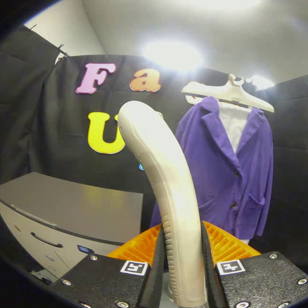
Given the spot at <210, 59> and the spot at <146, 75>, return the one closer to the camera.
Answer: the spot at <146, 75>
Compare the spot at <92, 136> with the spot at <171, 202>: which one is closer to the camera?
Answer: the spot at <171, 202>
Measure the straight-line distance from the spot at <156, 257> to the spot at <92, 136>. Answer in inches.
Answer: around 40 in
